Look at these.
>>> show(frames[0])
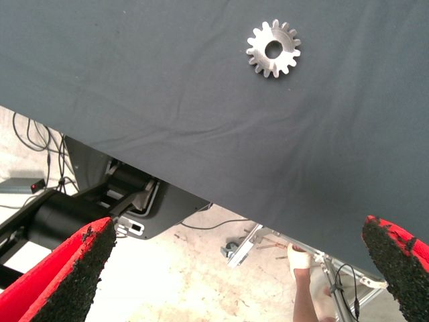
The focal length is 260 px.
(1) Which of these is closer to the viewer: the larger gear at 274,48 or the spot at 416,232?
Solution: larger gear at 274,48
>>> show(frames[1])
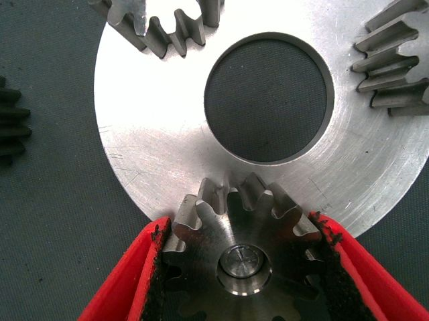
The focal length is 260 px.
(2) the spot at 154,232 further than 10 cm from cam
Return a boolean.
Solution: False
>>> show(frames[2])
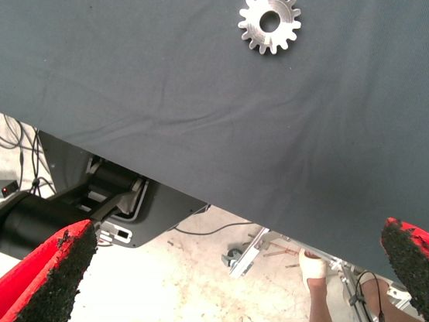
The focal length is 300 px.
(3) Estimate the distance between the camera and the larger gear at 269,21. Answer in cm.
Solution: 26.0
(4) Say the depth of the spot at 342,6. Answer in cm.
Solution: 25.0
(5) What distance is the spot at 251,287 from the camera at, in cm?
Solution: 158.9
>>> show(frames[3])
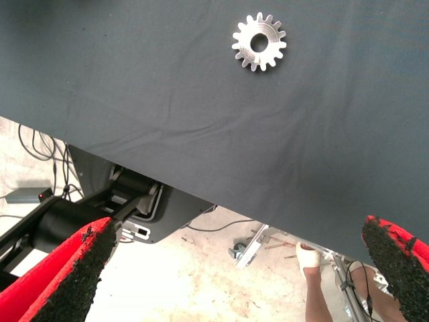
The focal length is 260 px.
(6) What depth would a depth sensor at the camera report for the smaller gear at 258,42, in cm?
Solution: 26.3
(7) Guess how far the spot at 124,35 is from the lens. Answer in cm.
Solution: 28.1
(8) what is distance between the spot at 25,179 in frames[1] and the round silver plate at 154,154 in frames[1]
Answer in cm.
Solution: 6.1
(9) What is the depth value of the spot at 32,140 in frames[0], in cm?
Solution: 140.4
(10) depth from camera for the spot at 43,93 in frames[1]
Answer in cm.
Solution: 10.5
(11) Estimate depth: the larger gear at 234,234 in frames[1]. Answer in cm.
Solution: 7.5
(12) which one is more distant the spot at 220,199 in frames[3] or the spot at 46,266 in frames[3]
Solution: spot at 220,199 in frames[3]
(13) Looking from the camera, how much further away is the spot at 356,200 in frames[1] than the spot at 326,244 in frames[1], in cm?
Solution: 2.5
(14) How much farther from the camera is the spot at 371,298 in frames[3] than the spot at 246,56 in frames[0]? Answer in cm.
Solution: 75.6
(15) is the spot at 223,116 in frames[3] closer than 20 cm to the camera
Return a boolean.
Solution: False
